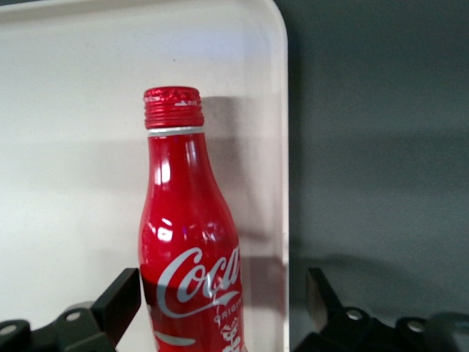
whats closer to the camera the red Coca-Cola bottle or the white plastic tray The red Coca-Cola bottle
